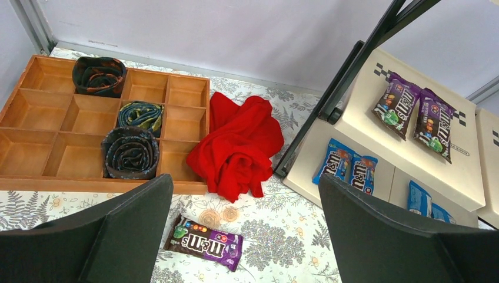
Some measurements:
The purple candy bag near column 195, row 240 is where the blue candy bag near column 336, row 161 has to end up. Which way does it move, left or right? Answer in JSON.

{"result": "left"}

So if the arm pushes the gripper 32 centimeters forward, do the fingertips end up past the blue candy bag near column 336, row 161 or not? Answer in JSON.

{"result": true}

